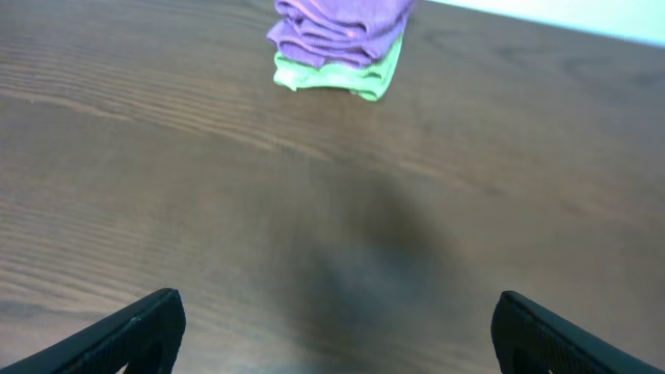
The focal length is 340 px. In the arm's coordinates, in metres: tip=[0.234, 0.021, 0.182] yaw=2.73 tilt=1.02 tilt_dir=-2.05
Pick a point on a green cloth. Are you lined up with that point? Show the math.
Green cloth: pixel (366, 81)
Spot straight below the gripper: (305, 363)
Error right in the image ≈ 0.055 m
Error up in the image ≈ 0.290 m
Image right, in the arm's axes = (cos(yaw), sin(yaw)) = (cos(2.73), sin(2.73)) = (-0.916, 0.400)
Image up, in the arm's axes = (-sin(yaw), cos(yaw)) = (-0.400, -0.916)
Move = error right × image right + error up × image up = 0.055 × (-0.916, 0.400) + 0.290 × (-0.400, -0.916) = (-0.166, -0.244) m
Goal = tip + move = (0.234, 0.021) + (-0.166, -0.244) = (0.068, -0.223) m
Length of the move = √((-0.166)² + (-0.244)²) = 0.295 m
Lined up (within 0.02 m)? 0.295 ≥ 0.02, so no
